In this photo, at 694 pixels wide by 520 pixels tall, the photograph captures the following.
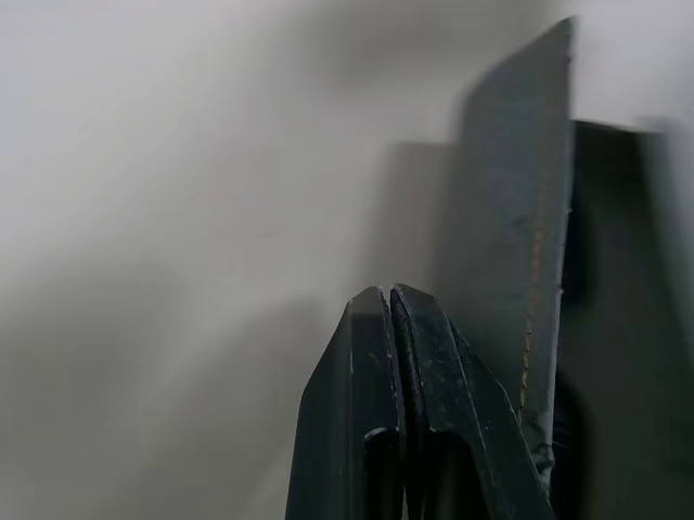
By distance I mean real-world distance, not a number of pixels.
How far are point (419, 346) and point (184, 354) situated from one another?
0.08 metres

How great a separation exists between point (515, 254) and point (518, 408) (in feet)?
0.10

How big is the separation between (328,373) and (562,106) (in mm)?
73

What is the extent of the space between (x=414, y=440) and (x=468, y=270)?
0.163 feet

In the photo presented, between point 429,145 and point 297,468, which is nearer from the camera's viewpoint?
point 297,468

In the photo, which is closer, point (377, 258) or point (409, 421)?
point (409, 421)

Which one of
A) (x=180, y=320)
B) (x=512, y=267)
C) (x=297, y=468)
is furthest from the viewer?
(x=180, y=320)

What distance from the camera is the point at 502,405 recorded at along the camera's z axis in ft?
0.20

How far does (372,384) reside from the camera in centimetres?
6.3

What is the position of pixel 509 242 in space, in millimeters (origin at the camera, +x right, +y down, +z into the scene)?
(34, -4, 90)

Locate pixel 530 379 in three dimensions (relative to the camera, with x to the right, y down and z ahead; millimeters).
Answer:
(32, 20, 74)

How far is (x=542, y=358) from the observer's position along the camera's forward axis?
0.07m

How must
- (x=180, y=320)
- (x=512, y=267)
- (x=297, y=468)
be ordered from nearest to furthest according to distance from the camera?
1. (x=297, y=468)
2. (x=512, y=267)
3. (x=180, y=320)

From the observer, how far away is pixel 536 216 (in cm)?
8.5

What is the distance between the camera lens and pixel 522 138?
3.88 inches

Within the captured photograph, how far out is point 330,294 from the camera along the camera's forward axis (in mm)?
129

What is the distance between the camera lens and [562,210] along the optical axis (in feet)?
0.27

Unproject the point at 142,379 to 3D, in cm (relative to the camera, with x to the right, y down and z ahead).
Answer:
(-5.6, 3.2, 11.7)

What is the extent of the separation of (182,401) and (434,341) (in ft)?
0.25

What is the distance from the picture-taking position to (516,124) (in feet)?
0.34

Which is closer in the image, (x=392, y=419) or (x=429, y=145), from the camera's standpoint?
(x=392, y=419)

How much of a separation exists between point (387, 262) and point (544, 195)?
0.06m

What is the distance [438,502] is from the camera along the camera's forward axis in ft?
0.20
